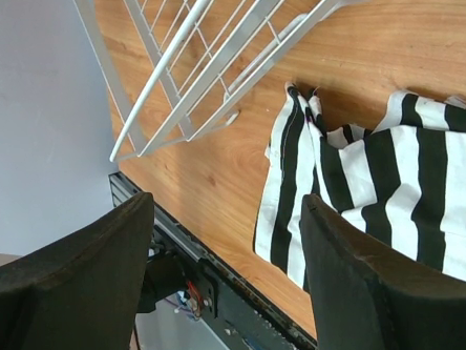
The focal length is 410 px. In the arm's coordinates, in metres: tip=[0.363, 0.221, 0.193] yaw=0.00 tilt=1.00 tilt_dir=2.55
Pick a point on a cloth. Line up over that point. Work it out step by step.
Cloth: at (436, 196)
Spot straight below the gripper: (451, 122)
Gap right in the picture: about 0.000 m
Gap up in the picture: about -0.050 m
Picture right, in the arm's axes = (cos(yaw), sin(yaw)) = (cos(0.00), sin(0.00)) = (1.000, 0.000)
Picture up, in the arm's axes = (-sin(yaw), cos(yaw)) = (0.000, 1.000)
Move = gap right * picture right + gap up * picture up = 0.000 * (1.000, 0.000) + (-0.050) * (0.000, 1.000) = (0.000, -0.050) m
Goal = tip + move = (0.363, 0.221) + (0.000, -0.050) = (0.363, 0.171) m
Distance to move = sqrt(0.000^2 + (-0.050)^2) = 0.050 m
Lined up before the move (within 0.02 m)? 0.050 >= 0.02, so no
